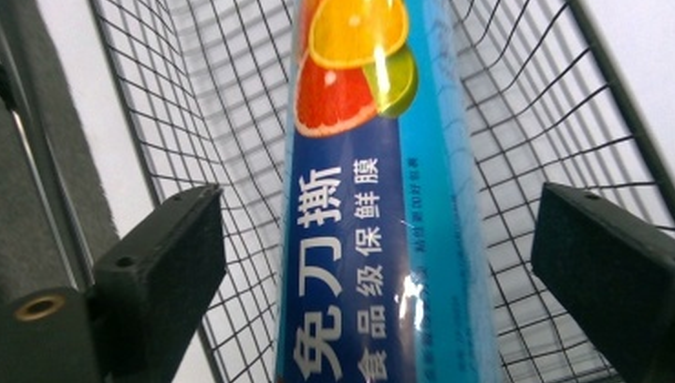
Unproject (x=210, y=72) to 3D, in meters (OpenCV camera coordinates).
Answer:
(-0.071, -0.067, 0.219)

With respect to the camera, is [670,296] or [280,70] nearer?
[670,296]

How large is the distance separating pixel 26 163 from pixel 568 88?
1276mm

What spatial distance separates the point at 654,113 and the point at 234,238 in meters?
0.206

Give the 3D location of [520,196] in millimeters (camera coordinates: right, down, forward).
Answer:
(84, 2, 182)

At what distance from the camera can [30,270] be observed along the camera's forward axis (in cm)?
103.1

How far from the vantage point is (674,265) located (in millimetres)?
63

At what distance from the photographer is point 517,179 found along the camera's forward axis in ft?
0.599

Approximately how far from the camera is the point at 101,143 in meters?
0.235

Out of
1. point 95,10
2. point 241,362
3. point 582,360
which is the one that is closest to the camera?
point 95,10

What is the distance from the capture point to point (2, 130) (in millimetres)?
1065

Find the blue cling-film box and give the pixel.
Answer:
(387, 238)

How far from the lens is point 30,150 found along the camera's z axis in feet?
3.424

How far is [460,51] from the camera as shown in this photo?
0.190m

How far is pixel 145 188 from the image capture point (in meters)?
0.227

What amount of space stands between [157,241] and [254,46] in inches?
6.63

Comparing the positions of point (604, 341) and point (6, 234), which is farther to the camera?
point (6, 234)

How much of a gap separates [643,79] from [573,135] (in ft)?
0.123
